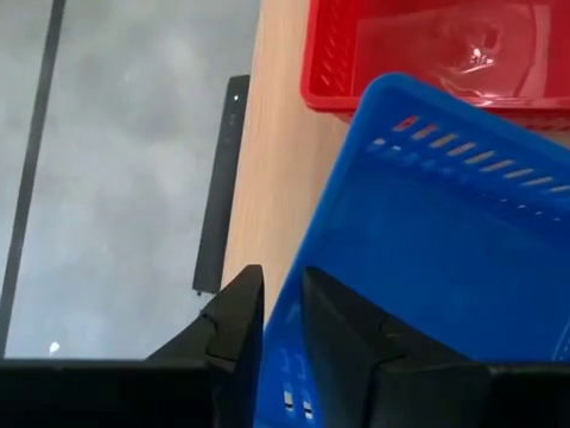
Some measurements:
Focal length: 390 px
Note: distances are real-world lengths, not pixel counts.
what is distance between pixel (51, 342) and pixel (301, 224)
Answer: Pixel (51, 342) and pixel (301, 224) sit about 1.56 metres from each other.
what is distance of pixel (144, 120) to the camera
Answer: Pixel (144, 120) has a depth from the camera of 1.41 metres.
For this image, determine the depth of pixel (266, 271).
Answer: Pixel (266, 271) is at a depth of 0.23 metres.
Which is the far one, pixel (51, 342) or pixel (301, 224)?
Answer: Checking pixel (51, 342) against pixel (301, 224), the farther from the camera turns out to be pixel (51, 342).
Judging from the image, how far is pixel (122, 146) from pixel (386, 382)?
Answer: The segment joining pixel (122, 146) and pixel (386, 382) has a length of 1.53 metres.
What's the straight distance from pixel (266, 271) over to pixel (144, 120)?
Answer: The segment joining pixel (266, 271) and pixel (144, 120) has a length of 1.35 metres.
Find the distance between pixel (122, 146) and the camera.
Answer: Relative to the camera, pixel (122, 146) sits at a depth of 1.42 metres.
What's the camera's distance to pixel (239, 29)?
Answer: Pixel (239, 29) lies at roughly 1.35 metres from the camera.
